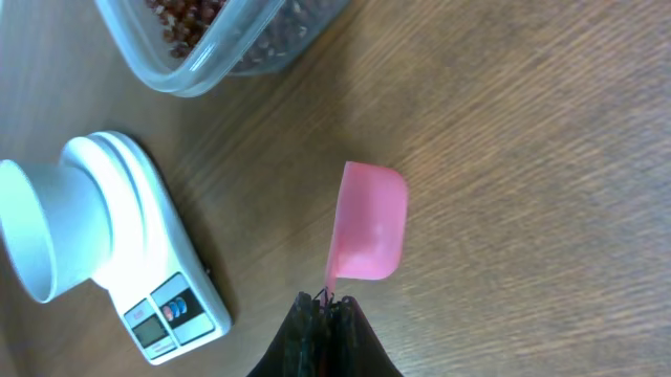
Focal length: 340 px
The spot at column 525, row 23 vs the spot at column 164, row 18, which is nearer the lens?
the spot at column 525, row 23

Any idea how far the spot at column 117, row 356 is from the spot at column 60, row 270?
25.2 cm

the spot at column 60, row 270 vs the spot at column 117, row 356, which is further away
the spot at column 117, row 356

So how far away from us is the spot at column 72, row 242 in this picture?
25.5 cm

